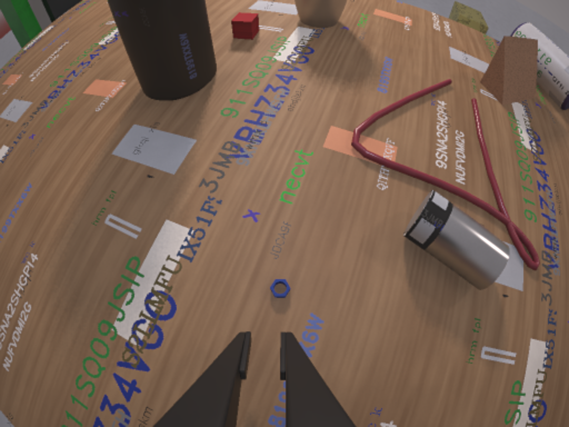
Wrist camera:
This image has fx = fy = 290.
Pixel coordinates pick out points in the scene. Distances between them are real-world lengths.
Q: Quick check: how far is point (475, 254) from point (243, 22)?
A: 29.1 centimeters
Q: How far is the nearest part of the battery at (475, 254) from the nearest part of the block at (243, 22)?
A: 23.8 centimeters
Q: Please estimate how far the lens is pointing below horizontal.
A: 63°
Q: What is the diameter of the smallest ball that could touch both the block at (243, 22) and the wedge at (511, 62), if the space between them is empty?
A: 25.8 centimeters
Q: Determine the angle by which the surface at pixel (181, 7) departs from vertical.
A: 0°
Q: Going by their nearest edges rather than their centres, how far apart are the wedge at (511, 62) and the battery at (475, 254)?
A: 19.1 centimeters
